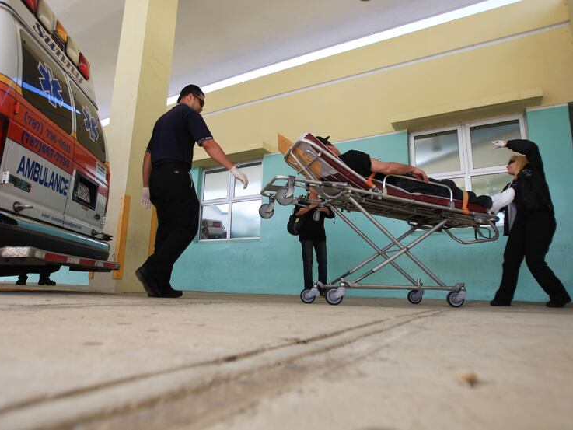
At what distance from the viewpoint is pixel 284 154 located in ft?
9.42

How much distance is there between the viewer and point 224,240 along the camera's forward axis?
6530 millimetres

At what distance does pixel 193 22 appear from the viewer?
6.15 m

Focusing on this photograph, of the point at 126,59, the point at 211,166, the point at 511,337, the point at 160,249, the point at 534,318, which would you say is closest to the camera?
the point at 511,337

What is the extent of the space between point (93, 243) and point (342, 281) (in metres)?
2.03

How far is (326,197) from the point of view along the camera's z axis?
2.78m

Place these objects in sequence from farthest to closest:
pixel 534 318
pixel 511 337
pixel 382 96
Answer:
pixel 382 96, pixel 534 318, pixel 511 337

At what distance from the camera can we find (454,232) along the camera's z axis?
4932mm

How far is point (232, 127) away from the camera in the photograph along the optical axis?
707cm

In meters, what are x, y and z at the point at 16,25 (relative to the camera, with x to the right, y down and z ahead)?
(-1.69, -1.19, 2.18)

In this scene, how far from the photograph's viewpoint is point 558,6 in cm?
490

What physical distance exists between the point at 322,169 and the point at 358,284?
910 millimetres

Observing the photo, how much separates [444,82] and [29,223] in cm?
549

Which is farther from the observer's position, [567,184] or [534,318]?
[567,184]

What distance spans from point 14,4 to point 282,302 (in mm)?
2640

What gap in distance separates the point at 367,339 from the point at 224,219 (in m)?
6.10

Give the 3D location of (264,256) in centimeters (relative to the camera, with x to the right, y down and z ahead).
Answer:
(-37, 71, 601)

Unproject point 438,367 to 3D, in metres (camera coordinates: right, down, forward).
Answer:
(0.27, 0.27, 0.65)

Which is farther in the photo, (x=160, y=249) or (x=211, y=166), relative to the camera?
(x=211, y=166)

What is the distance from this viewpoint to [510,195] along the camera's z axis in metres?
3.24

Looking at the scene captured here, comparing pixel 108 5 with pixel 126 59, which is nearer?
pixel 126 59

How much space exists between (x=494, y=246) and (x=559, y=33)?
294 centimetres

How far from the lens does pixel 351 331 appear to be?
994 millimetres
